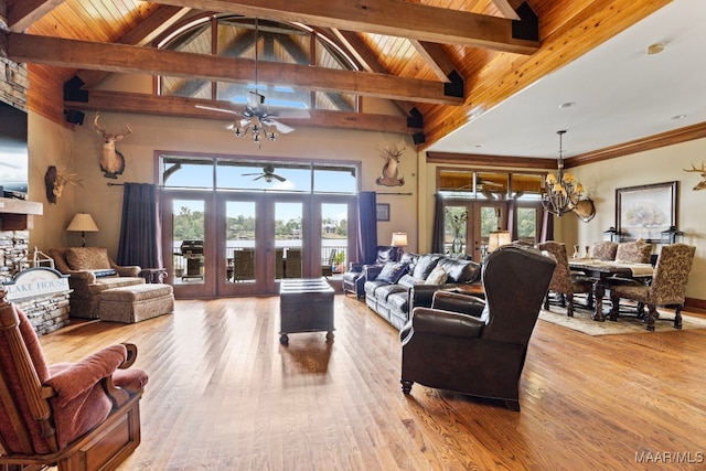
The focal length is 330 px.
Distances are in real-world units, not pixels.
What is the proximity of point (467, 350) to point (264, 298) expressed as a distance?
4.85 metres

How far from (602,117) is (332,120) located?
4.77m

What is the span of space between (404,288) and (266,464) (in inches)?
123

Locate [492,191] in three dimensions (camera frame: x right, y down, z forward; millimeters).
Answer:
(3489, -1103, 8328)

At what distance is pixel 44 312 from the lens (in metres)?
4.28

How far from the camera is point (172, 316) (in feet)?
16.8

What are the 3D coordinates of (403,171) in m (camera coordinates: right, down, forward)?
(1.14, -1.45, 7.57)

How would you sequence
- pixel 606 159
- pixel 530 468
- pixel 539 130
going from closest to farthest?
pixel 530 468 < pixel 539 130 < pixel 606 159

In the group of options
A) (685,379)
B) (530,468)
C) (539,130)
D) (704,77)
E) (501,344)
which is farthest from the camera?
(539,130)

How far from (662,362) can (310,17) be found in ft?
16.6

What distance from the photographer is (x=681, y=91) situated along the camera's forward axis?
4.39 meters

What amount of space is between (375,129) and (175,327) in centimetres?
528

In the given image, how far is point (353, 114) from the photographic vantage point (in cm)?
705

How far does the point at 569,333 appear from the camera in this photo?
13.9 feet

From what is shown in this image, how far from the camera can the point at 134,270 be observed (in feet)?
18.8

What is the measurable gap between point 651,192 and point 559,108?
10.8 feet

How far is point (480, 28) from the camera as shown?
156 inches

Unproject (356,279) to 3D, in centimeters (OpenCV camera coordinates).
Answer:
(7, 84, 634)

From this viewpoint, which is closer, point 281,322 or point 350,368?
point 350,368

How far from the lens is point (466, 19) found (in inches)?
156

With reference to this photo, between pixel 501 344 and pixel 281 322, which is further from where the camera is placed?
pixel 281 322

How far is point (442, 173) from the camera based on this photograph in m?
8.01

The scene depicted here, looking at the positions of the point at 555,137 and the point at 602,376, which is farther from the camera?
the point at 555,137
